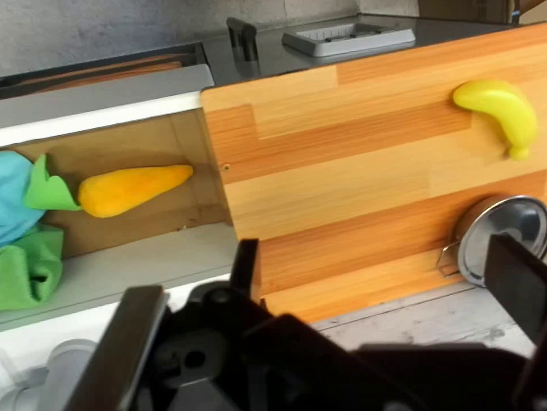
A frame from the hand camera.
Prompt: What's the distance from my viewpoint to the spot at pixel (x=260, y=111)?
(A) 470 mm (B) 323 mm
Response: B

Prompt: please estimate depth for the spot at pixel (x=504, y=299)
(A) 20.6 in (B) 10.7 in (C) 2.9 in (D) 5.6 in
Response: D

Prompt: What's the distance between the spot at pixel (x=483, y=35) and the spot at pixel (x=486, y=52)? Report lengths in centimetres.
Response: 1.4 cm

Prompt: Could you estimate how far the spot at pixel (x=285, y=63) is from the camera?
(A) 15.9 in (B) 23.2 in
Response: A

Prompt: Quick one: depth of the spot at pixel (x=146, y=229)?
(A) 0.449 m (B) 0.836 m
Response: A

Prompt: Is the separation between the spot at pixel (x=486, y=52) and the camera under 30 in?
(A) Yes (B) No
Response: A

